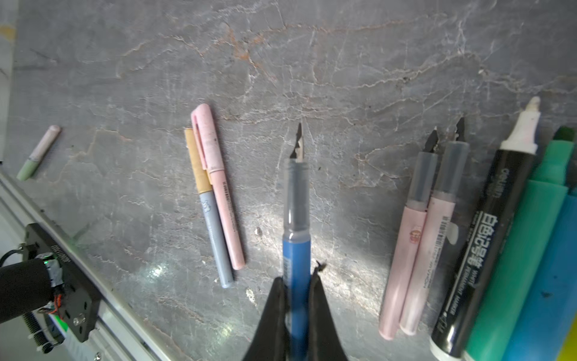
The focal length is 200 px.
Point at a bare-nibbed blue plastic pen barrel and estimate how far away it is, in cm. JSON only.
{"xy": [297, 250], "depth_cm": 8.5}
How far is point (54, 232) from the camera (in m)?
0.305
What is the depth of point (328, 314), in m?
0.067
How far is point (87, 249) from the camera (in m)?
0.278
